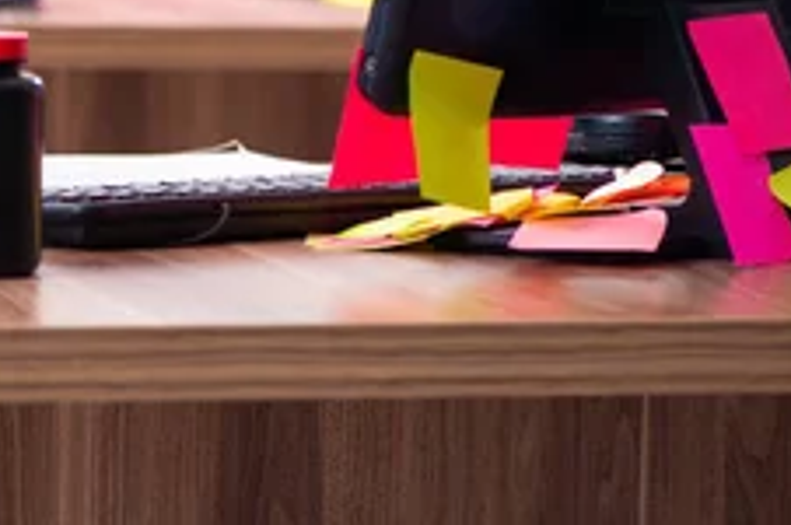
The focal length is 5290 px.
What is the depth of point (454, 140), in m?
2.826
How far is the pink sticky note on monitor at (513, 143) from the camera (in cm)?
288.6
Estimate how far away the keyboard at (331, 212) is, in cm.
286.8
